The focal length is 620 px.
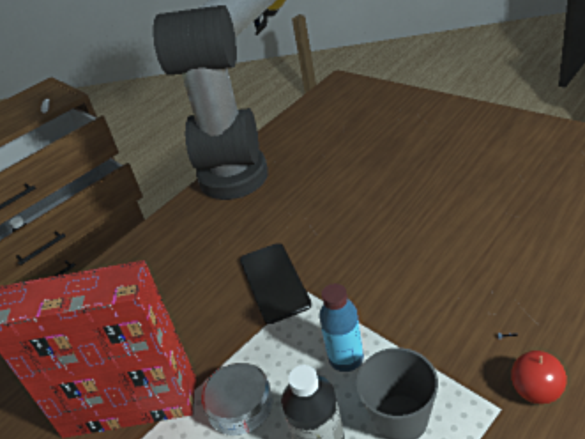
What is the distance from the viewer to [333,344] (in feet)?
2.54

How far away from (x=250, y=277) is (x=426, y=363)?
336mm

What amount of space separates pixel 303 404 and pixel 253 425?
0.12 meters

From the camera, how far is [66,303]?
66.9cm

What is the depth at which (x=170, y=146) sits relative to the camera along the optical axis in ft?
8.97

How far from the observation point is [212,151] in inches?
42.18

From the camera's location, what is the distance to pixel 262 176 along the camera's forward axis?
1.13 meters

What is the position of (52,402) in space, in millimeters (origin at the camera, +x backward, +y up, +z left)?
(-758, -217, 287)

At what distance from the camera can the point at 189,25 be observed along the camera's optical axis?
0.94m

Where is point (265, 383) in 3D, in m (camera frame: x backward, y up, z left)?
(-0.774, -0.200, 0.033)

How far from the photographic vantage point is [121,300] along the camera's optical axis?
0.66 metres

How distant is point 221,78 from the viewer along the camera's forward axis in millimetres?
1012

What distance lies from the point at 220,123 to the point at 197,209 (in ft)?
0.55

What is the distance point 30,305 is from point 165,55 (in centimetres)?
45.8

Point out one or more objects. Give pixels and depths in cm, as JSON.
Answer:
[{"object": "bottle", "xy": [340, 330], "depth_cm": 75.3}, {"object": "can", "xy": [237, 399], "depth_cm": 76.3}]
